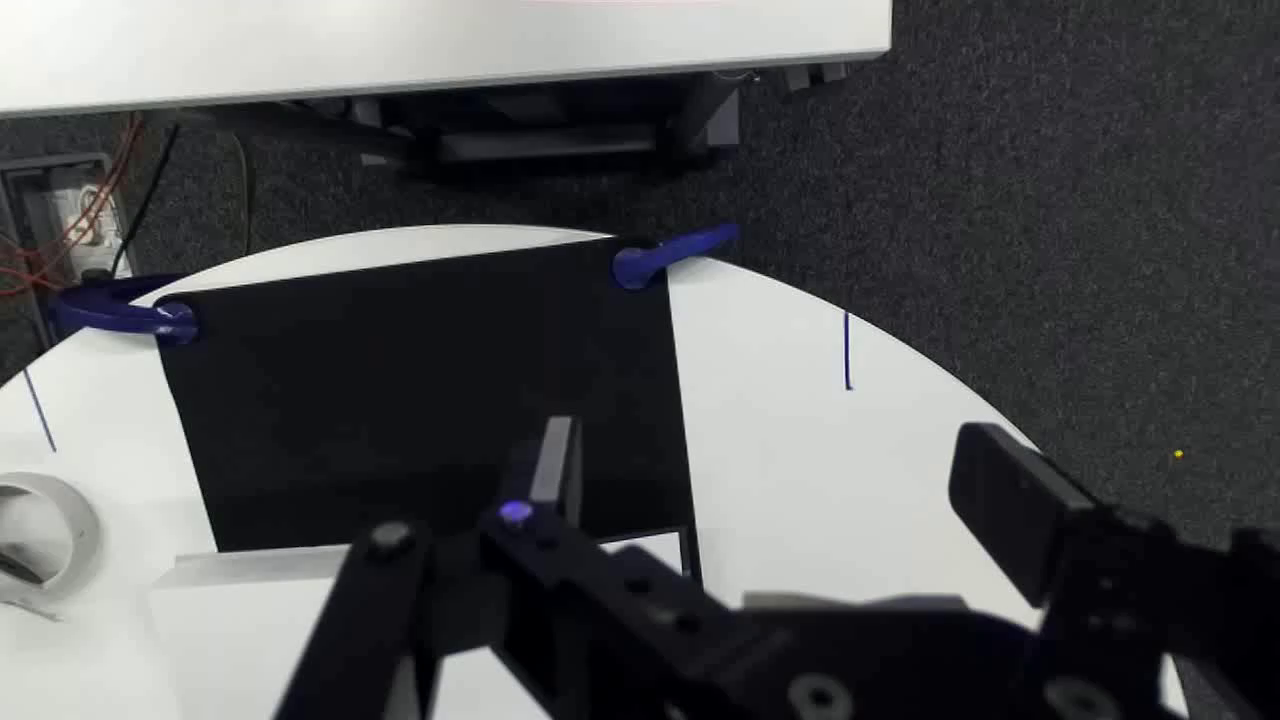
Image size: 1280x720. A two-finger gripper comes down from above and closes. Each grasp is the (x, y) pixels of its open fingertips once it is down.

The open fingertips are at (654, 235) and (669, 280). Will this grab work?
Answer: Yes

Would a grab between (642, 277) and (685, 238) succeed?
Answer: No

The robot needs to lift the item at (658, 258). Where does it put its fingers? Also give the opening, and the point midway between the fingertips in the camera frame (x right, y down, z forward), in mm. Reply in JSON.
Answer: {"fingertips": [[657, 229], [671, 286]], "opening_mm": 41, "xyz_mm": [24, -71, 481]}

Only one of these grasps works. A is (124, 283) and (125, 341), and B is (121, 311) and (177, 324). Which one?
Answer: A

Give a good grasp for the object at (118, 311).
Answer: [[126, 339], [127, 286]]

